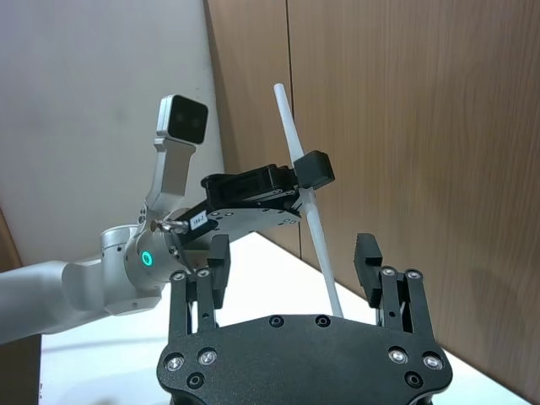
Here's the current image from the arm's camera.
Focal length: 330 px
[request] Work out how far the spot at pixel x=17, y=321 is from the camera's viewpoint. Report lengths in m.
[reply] 0.32 m
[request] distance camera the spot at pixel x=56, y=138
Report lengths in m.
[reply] 0.75 m
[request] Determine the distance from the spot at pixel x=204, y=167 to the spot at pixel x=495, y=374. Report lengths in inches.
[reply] 31 in
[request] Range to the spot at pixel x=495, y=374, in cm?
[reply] 41 cm
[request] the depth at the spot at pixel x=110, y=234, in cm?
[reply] 36 cm
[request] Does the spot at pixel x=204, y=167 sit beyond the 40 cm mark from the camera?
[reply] yes
